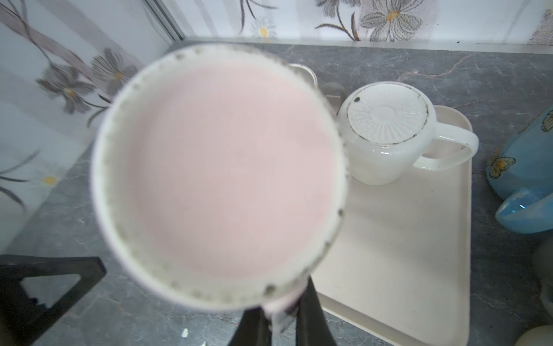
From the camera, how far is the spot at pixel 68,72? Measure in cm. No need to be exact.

44

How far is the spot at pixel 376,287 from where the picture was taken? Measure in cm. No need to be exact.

21

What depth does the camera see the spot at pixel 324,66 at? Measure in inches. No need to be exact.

15

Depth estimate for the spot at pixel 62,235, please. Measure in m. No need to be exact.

0.37

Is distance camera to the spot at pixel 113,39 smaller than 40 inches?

yes

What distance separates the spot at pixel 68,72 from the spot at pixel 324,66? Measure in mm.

573

